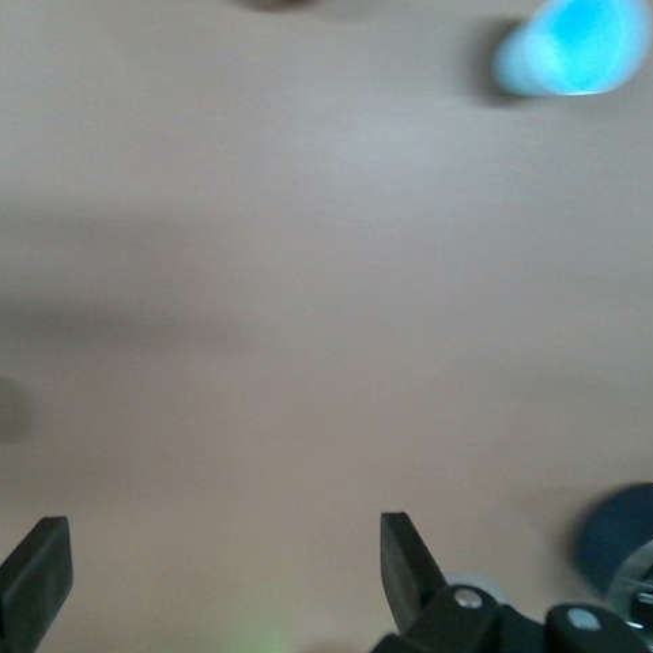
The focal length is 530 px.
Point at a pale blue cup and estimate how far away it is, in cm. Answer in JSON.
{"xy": [578, 46], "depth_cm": 43.8}
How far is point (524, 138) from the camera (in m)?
0.49
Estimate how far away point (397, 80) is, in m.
0.48
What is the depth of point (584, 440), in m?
0.58
